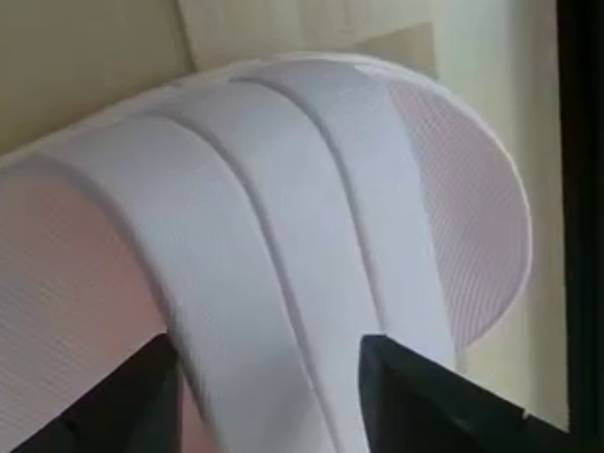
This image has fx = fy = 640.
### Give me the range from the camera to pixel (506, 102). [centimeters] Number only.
21.3

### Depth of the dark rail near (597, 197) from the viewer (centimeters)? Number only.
23.5

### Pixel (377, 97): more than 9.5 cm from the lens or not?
yes

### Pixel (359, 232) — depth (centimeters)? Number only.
12.3

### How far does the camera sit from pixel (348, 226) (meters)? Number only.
0.121

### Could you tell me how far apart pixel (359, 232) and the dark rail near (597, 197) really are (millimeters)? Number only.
145

